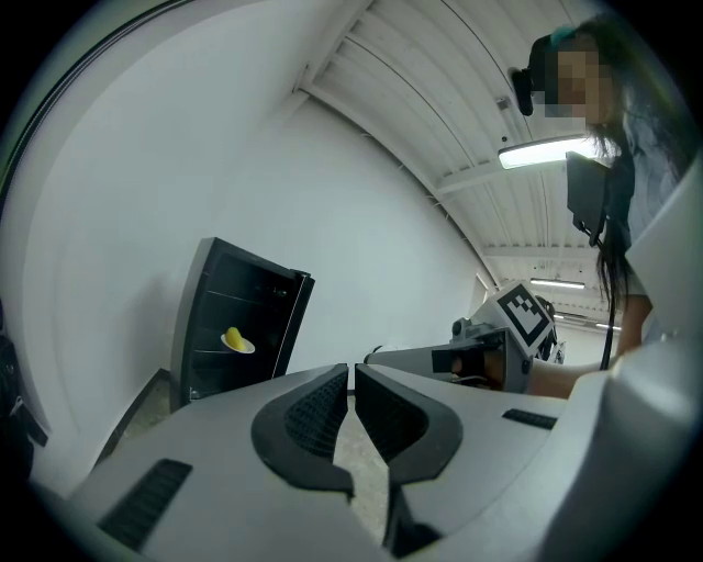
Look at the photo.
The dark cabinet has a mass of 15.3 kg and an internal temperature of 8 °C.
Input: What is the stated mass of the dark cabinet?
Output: 15.3 kg
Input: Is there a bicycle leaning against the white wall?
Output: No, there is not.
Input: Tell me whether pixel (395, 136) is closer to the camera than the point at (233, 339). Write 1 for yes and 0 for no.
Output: 0
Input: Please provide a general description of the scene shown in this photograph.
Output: The photograph is a wide-angle view over a pair of dark gripper jaws in a room with white walls and a ribbed white ceiling with lights. A dark, open-fronted cabinet with a yellow item on a white dish inside stands near the wall on the left. On the right, a person wearing equipment on the head is partly visible, along with a device bearing a black-and-white square marker.
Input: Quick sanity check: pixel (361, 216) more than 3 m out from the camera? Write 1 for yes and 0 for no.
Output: 0
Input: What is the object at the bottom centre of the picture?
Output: A pair of dark gripper jaws
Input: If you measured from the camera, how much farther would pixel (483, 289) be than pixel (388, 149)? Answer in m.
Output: 1.74
